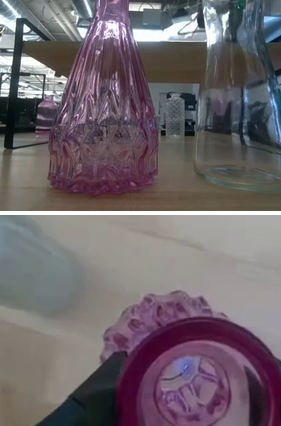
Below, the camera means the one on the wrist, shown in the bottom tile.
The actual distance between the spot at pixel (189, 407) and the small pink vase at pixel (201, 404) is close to 3 millimetres.
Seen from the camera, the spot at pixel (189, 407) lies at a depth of 79 millimetres.
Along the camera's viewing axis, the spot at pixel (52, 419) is 69 millimetres out.
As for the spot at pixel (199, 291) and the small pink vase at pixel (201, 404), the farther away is the spot at pixel (199, 291).
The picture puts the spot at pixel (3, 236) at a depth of 161 millimetres.
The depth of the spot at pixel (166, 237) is 268 millimetres.
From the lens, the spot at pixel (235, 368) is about 79 millimetres away.
